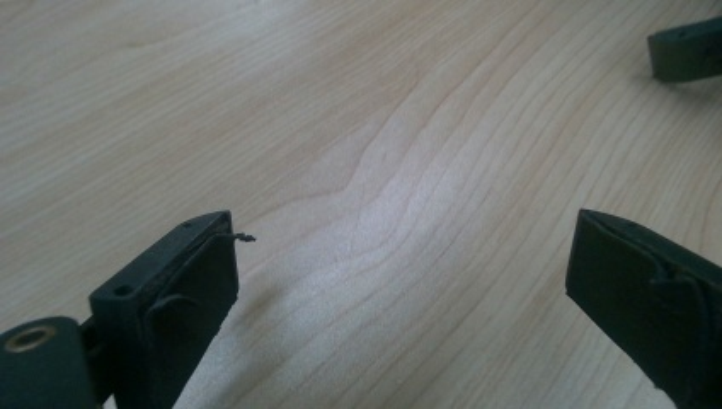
(1) The spot at (450,305) nearer to the lens than the spot at (394,89)? (yes/no)
Solution: Yes.
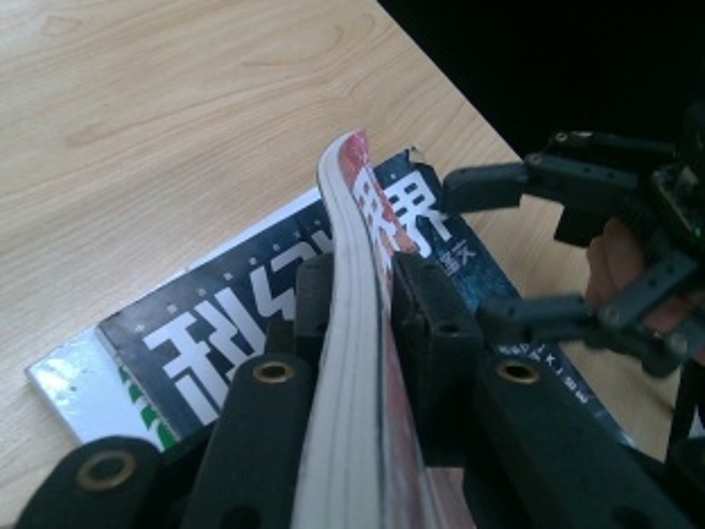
(2) The spot at (453,206) nearer to the lens than the spot at (12,448)? (yes/no)
Solution: No.
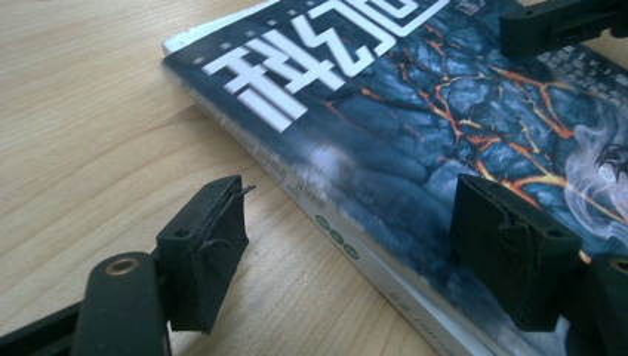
(3) The spot at (575,291) nearer to the lens than the spot at (440,116)? (yes/no)
Solution: Yes.
